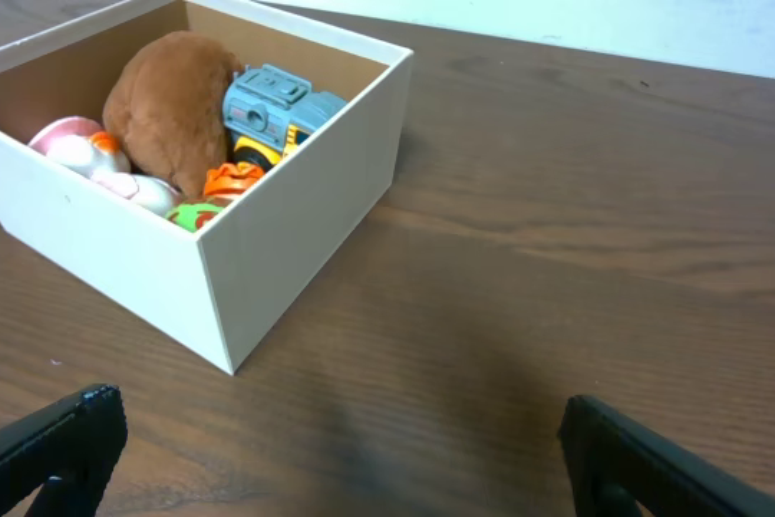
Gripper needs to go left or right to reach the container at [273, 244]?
My answer: left.
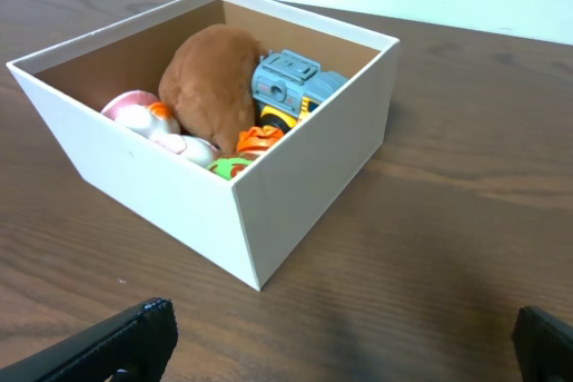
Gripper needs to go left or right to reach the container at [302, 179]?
My answer: left.
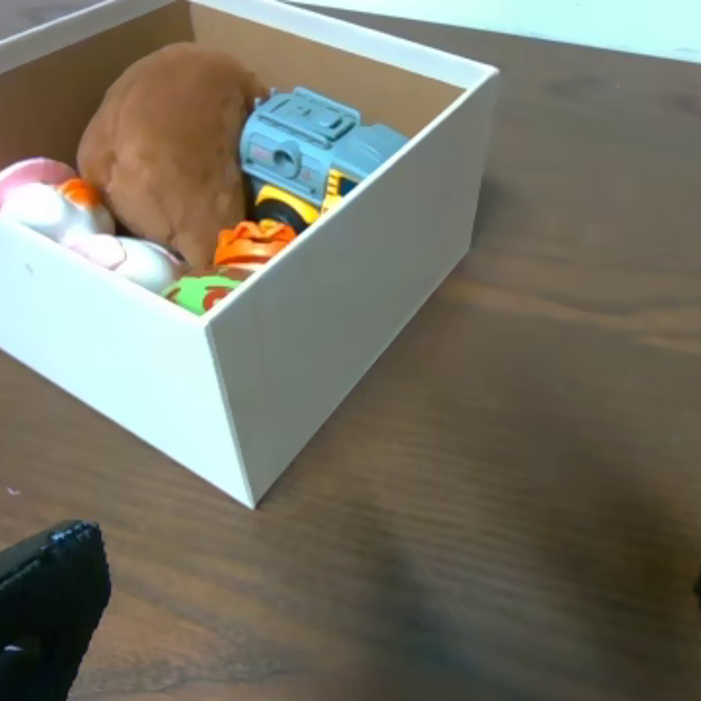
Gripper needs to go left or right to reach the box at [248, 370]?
My answer: left.
